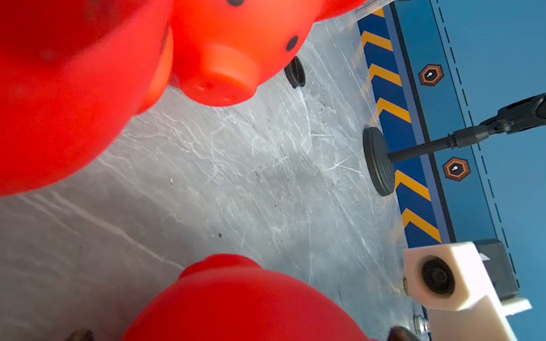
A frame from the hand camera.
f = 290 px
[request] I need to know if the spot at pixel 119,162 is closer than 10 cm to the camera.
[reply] nope
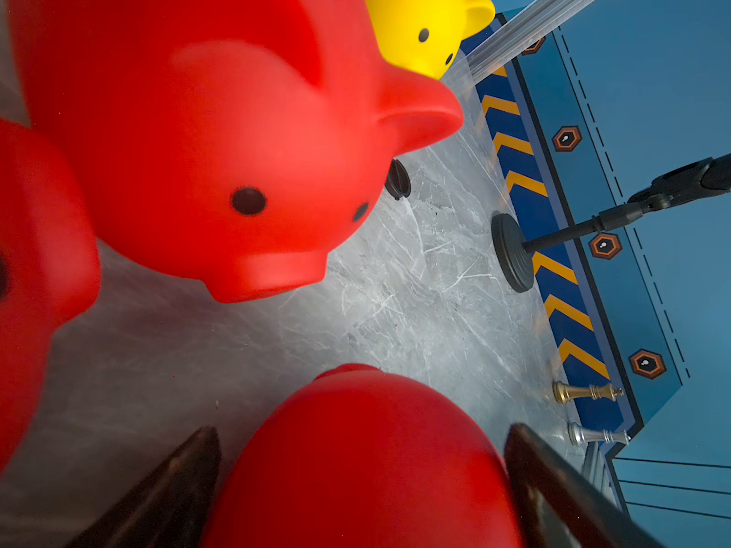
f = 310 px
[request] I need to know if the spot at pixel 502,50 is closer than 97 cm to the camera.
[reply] yep
